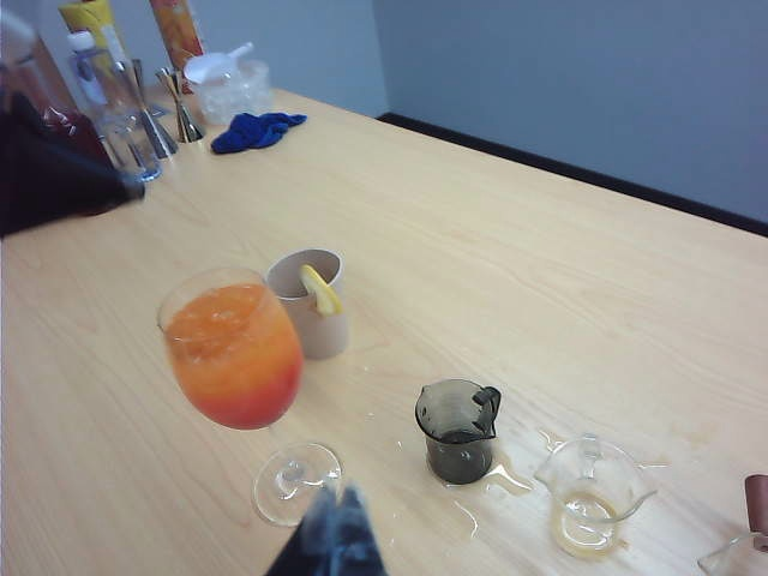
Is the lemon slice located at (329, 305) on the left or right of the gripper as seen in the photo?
left
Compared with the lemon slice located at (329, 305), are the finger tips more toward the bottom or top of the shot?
bottom
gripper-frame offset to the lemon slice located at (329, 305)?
2.1 in left, then 7.3 in down, then 13.4 in forward
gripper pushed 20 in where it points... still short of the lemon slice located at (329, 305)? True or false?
false
